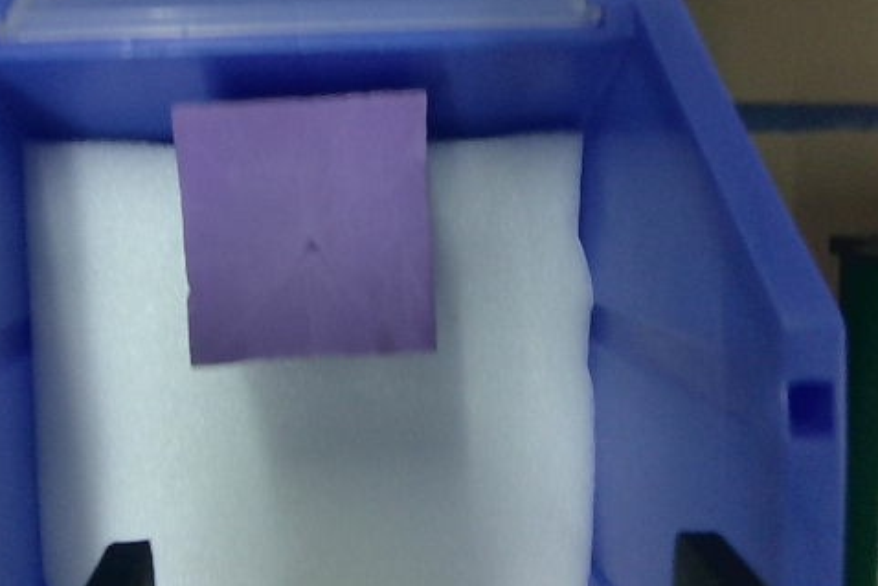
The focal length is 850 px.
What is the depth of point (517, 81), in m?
0.236
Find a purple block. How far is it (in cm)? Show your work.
Location: (305, 197)
Opposite edges: (298, 99), (314, 354)
Apparent size = √((314 - 298)² + (354 - 99)²) = 256 px
Physical size ≈ 6.1 cm
Distance = focal length × physical size / apparent size = 850 × 6.1 / 256 = 20.3 cm
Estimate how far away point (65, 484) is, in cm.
26.5
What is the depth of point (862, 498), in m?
0.230
